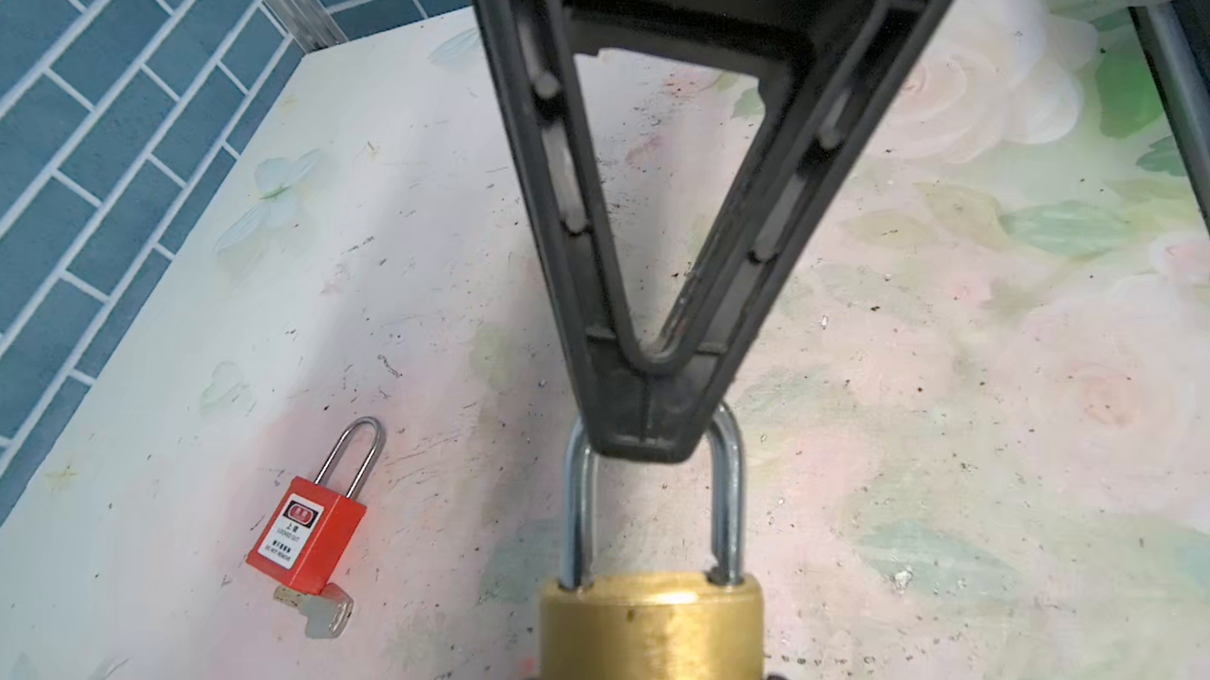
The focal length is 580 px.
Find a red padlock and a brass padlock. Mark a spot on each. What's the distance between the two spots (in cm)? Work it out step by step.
Red padlock: pixel (294, 554), depth ~ 28.5 cm
Brass padlock: pixel (650, 645), depth ~ 8.6 cm
Offset across the image ~ 18.0 cm
Depth offset = 28.5 - 8.6 = 19.9 cm
Distance = sqrt(offset across the image**2 + depth offset**2) = sqrt(18.0**2 + 19.9**2) = 26.8 cm
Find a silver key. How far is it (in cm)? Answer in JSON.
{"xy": [323, 608], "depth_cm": 28.7}
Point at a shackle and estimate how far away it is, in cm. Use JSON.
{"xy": [725, 572], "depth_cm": 9.2}
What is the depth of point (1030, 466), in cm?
21.7
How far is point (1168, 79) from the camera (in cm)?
28.0
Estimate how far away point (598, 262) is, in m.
0.078
